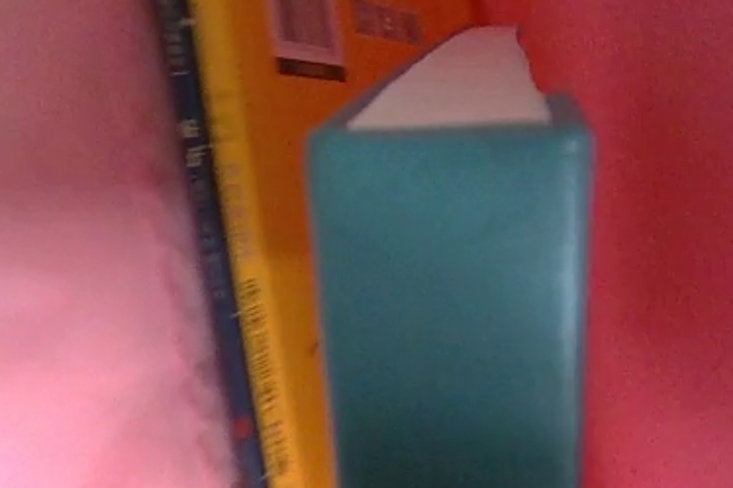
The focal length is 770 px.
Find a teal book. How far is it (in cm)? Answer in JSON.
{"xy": [451, 175], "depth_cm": 4.7}
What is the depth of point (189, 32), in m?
0.213
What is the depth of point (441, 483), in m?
0.055
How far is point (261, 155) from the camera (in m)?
0.218
